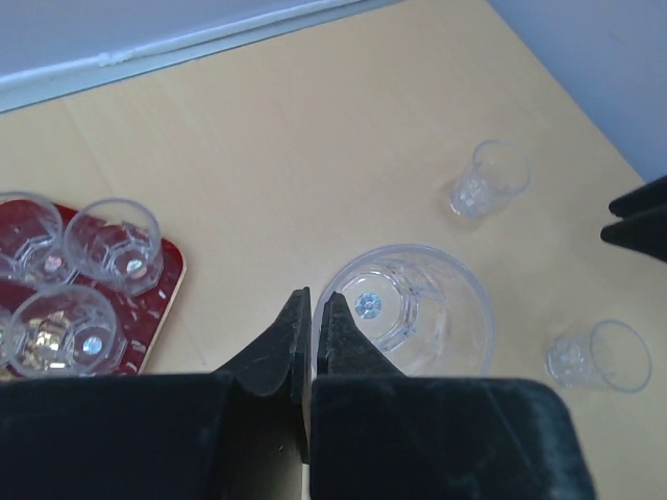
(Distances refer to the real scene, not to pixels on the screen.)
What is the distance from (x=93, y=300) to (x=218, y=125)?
21.4cm

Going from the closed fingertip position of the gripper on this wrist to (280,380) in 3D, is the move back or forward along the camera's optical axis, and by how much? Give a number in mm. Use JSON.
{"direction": "back", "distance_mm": 78}

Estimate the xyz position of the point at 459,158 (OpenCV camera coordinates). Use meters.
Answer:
(0.148, -0.117, 0.489)

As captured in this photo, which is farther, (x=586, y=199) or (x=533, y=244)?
(x=586, y=199)

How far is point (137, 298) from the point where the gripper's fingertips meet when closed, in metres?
0.249

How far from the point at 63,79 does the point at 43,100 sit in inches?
1.25

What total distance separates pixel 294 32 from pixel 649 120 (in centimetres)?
47.9

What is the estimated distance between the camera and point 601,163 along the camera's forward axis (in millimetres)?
547

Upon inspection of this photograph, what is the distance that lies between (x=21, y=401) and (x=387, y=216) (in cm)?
41.4

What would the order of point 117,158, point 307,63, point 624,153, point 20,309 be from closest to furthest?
point 20,309 < point 117,158 < point 307,63 < point 624,153

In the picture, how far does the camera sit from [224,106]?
44.0cm

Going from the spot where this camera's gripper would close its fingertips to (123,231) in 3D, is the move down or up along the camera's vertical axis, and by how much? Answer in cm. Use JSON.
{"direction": "up", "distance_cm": 3.7}

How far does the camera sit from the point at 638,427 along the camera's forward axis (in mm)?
412

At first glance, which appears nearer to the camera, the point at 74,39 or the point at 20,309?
the point at 20,309

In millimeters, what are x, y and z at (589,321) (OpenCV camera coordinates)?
(279, 72, 446)

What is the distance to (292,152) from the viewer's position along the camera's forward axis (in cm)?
43.8

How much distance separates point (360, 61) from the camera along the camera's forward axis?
0.511 metres

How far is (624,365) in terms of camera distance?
43.5 centimetres

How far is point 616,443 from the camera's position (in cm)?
40.1

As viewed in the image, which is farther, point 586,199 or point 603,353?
point 586,199

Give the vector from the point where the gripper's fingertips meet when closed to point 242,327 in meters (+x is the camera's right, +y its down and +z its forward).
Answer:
(-0.077, 0.047, 0.209)

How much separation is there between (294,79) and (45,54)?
0.822 feet

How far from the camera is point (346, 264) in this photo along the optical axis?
0.404 metres

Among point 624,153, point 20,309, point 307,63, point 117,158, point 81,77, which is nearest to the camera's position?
point 20,309

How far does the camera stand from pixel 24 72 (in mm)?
399

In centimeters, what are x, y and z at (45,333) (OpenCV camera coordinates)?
(-22.9, 6.1, 31.7)

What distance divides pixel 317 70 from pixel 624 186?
432 mm
